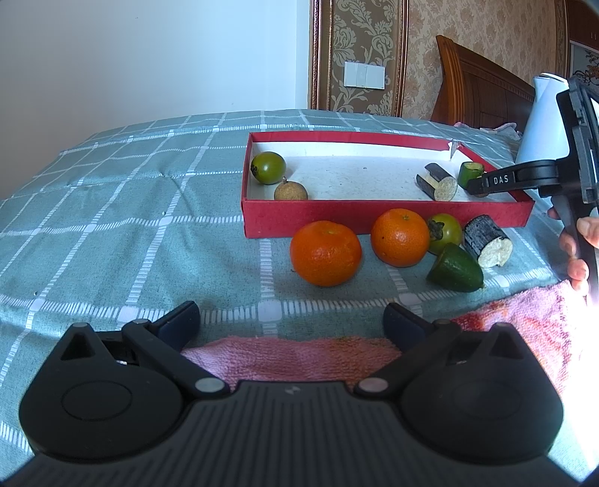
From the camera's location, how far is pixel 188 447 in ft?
0.127

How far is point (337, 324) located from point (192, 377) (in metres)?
0.101

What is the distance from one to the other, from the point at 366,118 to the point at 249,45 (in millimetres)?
470

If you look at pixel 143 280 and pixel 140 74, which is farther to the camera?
pixel 140 74

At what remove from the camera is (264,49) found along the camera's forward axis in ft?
2.464

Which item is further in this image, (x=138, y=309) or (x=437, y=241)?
(x=437, y=241)

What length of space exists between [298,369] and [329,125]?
1.653ft

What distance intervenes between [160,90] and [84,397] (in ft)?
2.983

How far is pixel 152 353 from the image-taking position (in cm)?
7.1

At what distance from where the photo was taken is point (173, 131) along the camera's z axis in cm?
48.2

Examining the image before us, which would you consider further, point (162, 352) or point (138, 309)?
point (138, 309)

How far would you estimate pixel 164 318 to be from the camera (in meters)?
0.107

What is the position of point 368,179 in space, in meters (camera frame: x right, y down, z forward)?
(0.088, -0.066, 0.307)

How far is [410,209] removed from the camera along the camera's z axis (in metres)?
0.203

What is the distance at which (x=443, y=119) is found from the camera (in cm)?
100.6

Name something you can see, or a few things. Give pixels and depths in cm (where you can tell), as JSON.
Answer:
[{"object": "bed", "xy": [150, 180], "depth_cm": 30.5}, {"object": "pink towel", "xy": [300, 356], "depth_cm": 11.7}, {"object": "red tray", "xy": [374, 215]}]

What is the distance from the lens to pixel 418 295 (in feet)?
0.554

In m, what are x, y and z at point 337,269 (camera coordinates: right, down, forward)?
(0.027, 0.019, 0.162)
